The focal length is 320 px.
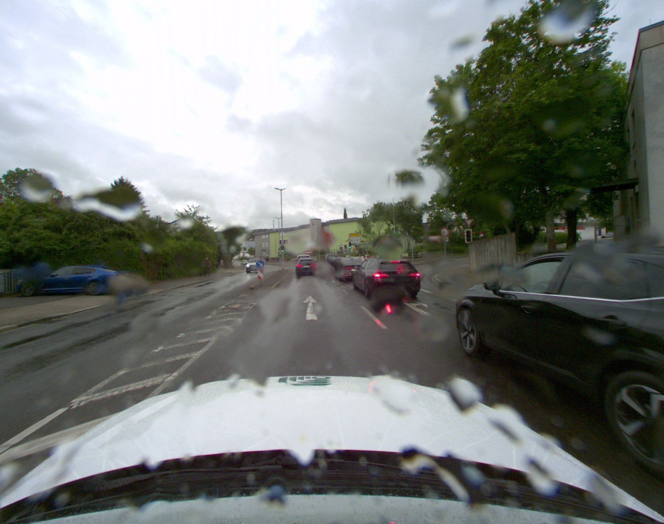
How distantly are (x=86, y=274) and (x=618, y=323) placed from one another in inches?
692

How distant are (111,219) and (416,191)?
6205 cm

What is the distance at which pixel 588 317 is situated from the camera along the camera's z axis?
3045 mm

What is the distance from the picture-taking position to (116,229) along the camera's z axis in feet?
56.9

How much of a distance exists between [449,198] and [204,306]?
18.7 meters

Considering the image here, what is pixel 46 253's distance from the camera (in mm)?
15017

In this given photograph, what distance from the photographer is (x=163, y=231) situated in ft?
119

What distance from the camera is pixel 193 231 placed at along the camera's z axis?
123ft

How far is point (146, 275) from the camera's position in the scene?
19.9 metres

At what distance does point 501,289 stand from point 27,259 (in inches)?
853

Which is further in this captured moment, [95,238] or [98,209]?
[98,209]

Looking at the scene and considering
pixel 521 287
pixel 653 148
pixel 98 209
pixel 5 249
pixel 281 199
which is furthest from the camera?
pixel 281 199

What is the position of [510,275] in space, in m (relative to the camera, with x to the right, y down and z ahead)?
(2.26, 0.16, 4.41)

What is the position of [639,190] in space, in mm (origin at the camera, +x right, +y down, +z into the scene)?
(13308, -3157, 15493)

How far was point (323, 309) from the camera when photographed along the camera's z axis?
8.95m

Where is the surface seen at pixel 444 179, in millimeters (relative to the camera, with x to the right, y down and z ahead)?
(7492, -5638, 22749)

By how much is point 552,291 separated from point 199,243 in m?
32.3

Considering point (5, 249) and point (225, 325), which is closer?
point (225, 325)

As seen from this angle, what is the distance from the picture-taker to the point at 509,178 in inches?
673

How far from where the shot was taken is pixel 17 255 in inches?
599

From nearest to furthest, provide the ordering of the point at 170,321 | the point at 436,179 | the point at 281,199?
the point at 170,321 → the point at 436,179 → the point at 281,199

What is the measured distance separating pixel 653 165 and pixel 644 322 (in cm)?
1439

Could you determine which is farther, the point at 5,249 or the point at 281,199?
the point at 281,199
